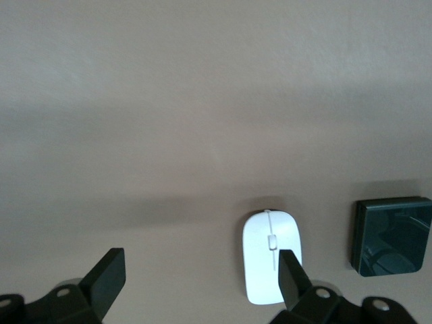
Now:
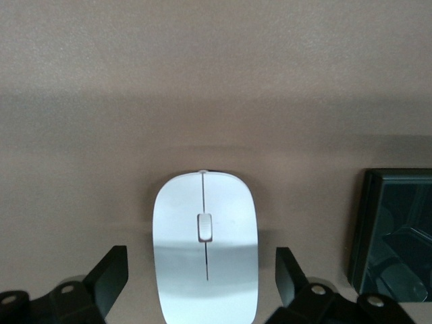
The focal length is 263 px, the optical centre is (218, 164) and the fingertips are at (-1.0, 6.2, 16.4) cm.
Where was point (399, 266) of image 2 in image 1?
[392, 254]
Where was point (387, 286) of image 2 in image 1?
[382, 267]
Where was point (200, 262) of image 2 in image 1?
[270, 261]
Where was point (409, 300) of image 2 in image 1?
[402, 273]
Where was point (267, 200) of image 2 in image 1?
[302, 223]
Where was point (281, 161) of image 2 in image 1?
[309, 200]
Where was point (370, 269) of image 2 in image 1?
[368, 258]
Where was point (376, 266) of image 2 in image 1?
[373, 255]
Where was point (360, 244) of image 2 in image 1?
[357, 244]
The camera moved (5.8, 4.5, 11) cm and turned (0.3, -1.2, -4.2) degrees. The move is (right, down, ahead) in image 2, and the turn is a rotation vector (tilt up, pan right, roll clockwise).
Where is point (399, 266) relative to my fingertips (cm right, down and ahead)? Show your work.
Match in image 1: (392, 254)
Lens distortion: too large to triangulate
Depth ≈ 15.2 cm
Right of the camera ≈ 10.7 cm
Down from the camera ≈ 5.9 cm
From the fingertips = (right, down, depth) - fingertips = (10.7, 5.9, 15.2) - (-1.0, 6.2, 16.4) = (11.7, -0.3, -1.2) cm
Between the fingers? no
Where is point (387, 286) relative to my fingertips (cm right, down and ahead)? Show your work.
Match in image 1: (382, 267)
Lens distortion: small, but the parallax is too slight for a reliable depth
Depth ≈ 15.5 cm
Right of the camera ≈ 10.1 cm
Down from the camera ≈ 7.3 cm
From the fingertips = (right, down, depth) - fingertips = (10.1, 7.3, 15.5) - (-1.0, 6.2, 16.4) = (11.1, 1.1, -0.9) cm
Between the fingers? no
